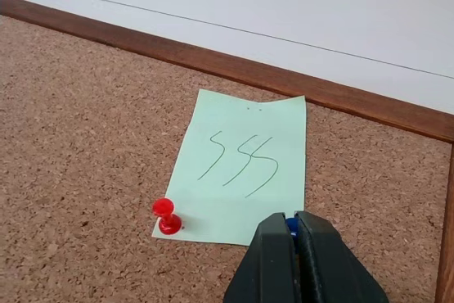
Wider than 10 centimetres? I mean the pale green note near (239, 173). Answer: no
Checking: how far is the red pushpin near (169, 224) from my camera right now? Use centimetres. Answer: 11 centimetres
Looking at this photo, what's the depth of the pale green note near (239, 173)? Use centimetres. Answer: 12 centimetres
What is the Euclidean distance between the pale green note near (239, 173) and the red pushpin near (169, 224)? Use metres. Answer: 0.03 metres
